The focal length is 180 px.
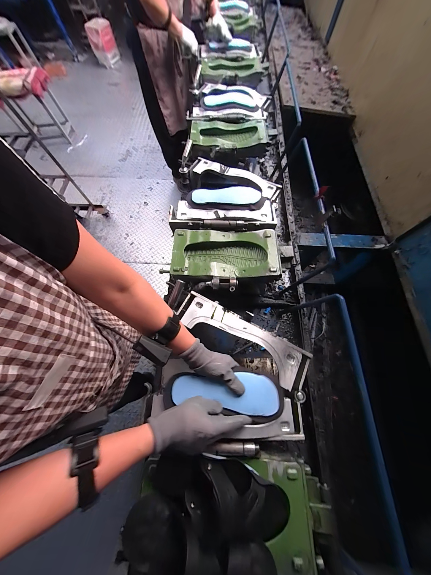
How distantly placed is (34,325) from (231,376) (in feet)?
1.146

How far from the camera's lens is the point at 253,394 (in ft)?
1.374

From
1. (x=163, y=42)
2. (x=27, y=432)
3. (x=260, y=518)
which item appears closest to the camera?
(x=27, y=432)

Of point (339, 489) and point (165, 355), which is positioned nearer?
point (165, 355)

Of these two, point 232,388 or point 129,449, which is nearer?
point 129,449

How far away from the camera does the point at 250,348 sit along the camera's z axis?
0.634 metres

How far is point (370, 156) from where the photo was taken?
1295mm

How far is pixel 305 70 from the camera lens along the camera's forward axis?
145.4 cm

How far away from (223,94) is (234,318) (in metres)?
1.093

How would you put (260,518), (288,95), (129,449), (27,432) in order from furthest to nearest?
(288,95)
(260,518)
(129,449)
(27,432)

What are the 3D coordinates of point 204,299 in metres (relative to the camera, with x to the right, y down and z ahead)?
(-0.034, 0.035, 0.543)

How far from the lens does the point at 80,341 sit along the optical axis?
25.0 cm

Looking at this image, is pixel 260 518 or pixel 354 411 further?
pixel 354 411

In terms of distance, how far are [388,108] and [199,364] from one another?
5.400 feet

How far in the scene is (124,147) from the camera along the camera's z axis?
82.92 inches

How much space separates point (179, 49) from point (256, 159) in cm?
89.5

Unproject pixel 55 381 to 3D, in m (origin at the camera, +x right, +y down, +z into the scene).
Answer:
(-0.197, 0.116, 0.226)

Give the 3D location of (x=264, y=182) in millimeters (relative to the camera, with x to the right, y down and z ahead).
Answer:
(190, -405, 711)

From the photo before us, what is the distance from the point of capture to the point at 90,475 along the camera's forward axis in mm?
259

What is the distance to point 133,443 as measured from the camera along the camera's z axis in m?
0.299

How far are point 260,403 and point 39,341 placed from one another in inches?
16.29

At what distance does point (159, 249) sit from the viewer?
1575 mm

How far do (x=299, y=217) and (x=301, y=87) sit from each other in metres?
0.856
